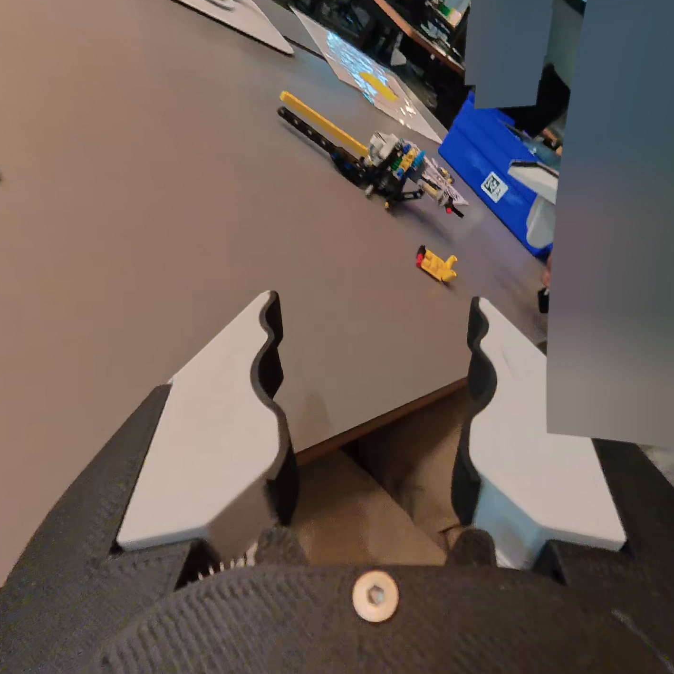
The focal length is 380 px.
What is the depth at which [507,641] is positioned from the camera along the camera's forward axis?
44 millimetres

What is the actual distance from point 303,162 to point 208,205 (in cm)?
14.6

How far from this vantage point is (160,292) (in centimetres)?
20.1

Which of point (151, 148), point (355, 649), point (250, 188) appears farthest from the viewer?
point (250, 188)

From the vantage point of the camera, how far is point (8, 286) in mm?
168

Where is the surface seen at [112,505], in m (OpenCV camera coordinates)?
(-0.037, 0.028, 0.070)

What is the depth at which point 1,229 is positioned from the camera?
0.182 metres

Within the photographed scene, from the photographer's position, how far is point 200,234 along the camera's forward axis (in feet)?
0.787

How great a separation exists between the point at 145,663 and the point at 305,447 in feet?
0.454

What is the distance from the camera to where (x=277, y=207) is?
30.0cm

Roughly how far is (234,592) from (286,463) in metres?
0.025

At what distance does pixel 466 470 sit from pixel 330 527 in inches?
5.23

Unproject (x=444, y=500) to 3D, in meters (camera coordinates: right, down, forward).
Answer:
(0.074, 0.109, 0.250)

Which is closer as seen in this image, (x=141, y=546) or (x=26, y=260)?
(x=141, y=546)

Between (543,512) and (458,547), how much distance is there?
1.6cm

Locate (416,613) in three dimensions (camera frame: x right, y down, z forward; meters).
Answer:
(0.010, 0.035, 0.048)

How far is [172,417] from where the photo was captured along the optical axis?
8.7 cm

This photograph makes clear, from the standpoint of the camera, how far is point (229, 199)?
0.906 feet

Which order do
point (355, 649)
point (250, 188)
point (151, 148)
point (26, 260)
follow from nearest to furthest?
point (355, 649) → point (26, 260) → point (151, 148) → point (250, 188)

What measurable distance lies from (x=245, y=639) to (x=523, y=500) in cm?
4.6

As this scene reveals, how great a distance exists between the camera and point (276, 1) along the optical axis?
3.727 metres

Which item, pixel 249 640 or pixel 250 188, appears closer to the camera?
pixel 249 640
